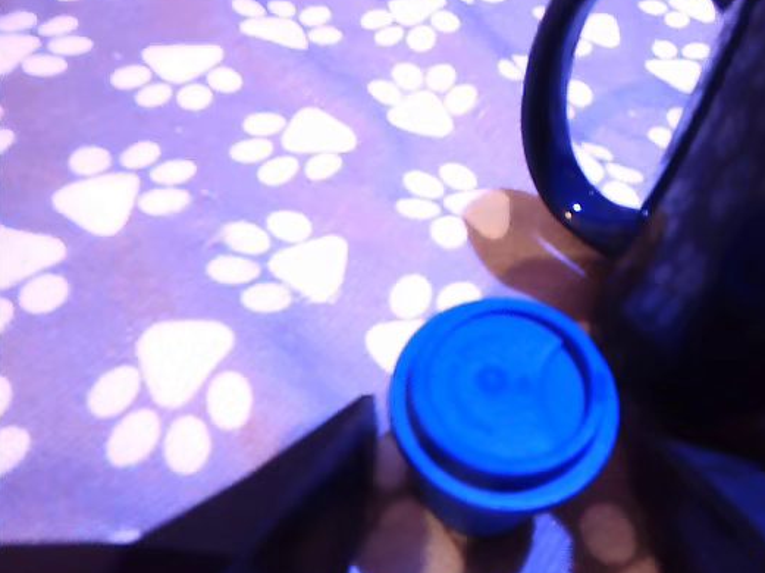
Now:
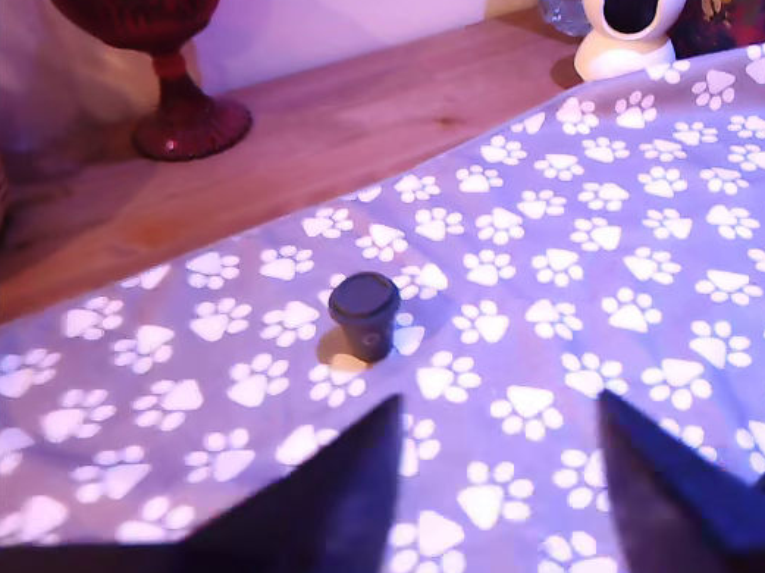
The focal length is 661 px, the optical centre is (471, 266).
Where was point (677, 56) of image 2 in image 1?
out of view
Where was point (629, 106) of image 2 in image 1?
out of view
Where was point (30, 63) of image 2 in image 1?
out of view
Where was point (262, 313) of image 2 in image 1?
out of view
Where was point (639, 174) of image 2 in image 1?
out of view
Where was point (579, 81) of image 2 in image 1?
out of view
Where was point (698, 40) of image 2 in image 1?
out of view
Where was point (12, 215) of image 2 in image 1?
out of view
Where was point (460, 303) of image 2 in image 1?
out of view
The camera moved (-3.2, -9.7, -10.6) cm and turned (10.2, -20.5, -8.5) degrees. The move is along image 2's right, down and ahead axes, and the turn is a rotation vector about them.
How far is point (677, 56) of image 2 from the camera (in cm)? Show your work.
In image 1: out of view, so can't triangulate
Depth ≈ 57.4 cm
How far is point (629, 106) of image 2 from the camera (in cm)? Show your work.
In image 1: out of view, so can't triangulate
Depth ≈ 51.6 cm
